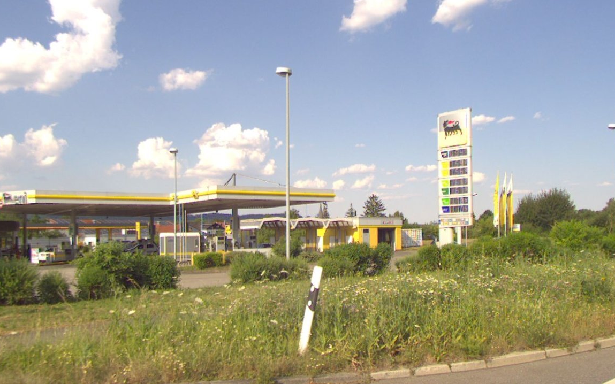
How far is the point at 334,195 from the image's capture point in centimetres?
4557

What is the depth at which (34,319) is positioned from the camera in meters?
8.57

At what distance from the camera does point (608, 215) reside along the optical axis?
73.2 metres

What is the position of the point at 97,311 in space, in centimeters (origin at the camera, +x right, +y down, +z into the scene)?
(-378, 207, 931)

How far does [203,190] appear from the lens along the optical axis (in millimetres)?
40813

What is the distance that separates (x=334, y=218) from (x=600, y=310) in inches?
2297

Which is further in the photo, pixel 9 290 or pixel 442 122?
pixel 442 122

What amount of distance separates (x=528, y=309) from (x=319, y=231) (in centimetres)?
6748

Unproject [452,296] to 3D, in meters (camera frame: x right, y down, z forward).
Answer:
(2.06, 1.44, 7.60)

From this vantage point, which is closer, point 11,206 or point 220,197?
point 220,197

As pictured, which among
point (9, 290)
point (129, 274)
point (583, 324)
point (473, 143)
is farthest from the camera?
point (473, 143)

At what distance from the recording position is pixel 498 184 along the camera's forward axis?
62.4m

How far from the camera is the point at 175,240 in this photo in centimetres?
4274

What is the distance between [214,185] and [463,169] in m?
21.0

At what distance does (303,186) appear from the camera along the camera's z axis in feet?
143

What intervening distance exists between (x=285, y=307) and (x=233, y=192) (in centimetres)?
3322

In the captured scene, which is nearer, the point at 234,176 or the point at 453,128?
the point at 453,128

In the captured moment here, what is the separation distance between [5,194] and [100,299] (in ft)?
113

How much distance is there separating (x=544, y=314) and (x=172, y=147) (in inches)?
1287

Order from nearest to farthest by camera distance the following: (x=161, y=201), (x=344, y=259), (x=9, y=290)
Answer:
(x=9, y=290) → (x=344, y=259) → (x=161, y=201)

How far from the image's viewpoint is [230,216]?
46585mm

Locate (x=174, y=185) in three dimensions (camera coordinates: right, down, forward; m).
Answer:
(-9.42, -0.43, 37.39)

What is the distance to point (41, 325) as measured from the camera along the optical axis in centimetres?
800
